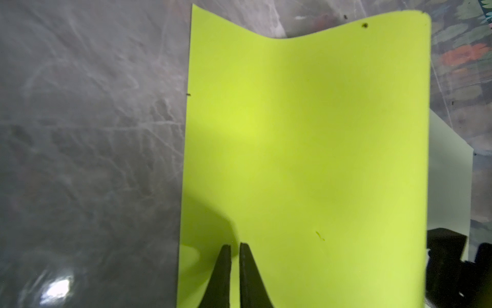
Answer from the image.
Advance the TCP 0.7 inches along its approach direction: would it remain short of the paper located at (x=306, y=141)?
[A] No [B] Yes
B
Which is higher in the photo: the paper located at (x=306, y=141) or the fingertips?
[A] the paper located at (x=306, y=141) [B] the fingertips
A
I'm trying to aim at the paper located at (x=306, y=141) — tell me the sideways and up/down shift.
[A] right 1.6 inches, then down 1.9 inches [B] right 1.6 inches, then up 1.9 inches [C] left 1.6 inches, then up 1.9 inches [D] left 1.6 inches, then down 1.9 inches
B
